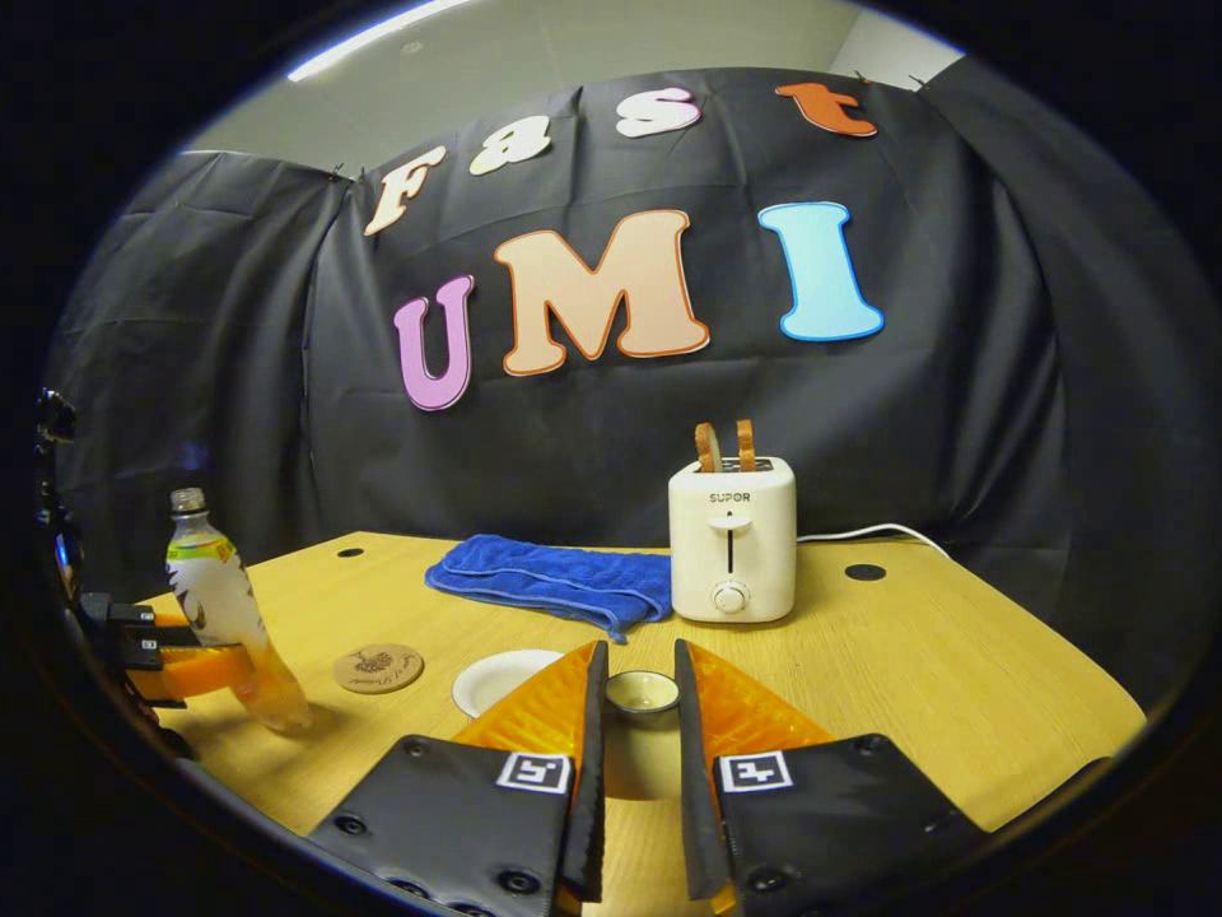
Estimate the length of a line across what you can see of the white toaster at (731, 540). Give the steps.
True span: about 12.4 cm
Edge pixels: (669, 542), (795, 539)
Apparent span = sqrt((795 - 669)^2 + (542 - 539)^2) = 126 px
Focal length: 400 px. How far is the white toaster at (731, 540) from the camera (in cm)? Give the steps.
Distance = focal length * true span / apparent span = 400 * 12.4 / 126 = 39.4 cm
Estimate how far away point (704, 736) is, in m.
0.075
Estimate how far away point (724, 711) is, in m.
0.088
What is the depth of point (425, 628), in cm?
37.9
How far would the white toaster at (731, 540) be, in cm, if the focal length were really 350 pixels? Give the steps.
Distance = focal length * true span / apparent span = 350 * 12.4 / 126 = 34.4 cm
